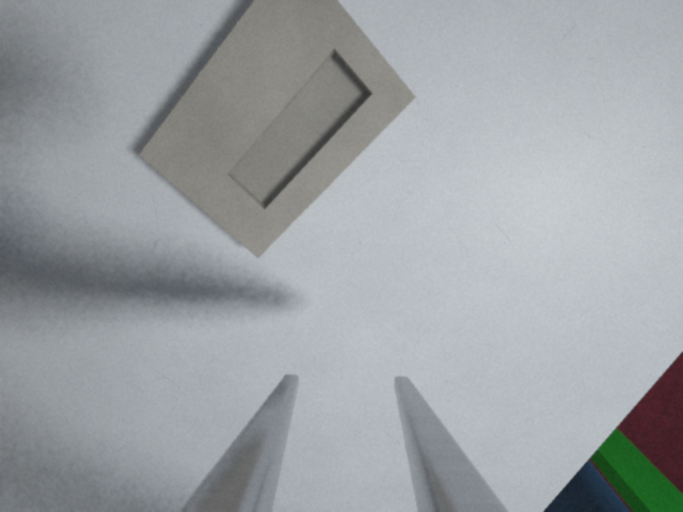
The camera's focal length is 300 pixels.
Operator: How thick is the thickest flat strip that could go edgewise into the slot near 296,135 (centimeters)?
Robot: 2.8
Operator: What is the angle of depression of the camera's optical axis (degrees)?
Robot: 70
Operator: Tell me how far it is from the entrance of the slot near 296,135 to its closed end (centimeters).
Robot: 0.7
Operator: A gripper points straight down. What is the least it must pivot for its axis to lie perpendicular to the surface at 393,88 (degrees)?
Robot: 0
